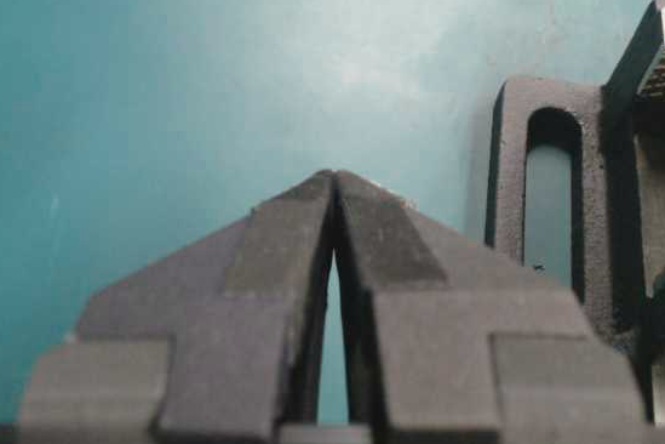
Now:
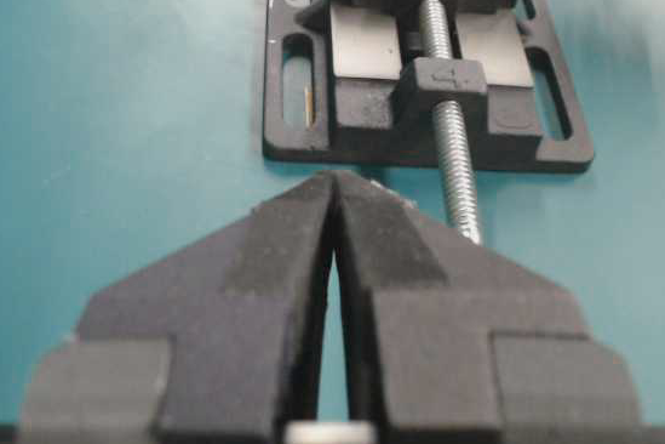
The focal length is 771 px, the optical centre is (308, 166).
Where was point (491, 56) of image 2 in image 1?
out of view
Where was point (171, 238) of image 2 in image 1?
out of view
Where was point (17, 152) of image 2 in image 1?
out of view
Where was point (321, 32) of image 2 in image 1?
hidden
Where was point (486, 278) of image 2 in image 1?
on the gripper
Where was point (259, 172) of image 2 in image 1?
out of view
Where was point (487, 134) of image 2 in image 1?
out of view
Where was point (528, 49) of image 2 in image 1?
out of view
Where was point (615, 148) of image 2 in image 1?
out of view
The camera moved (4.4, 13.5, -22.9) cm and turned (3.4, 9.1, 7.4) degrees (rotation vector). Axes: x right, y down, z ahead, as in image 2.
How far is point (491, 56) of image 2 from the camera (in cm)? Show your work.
Match in image 1: out of view, so can't triangulate
Depth by eye: about 39.1 cm
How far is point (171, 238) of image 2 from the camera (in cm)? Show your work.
Match in image 1: out of view, so can't triangulate
Depth by eye: about 33.8 cm
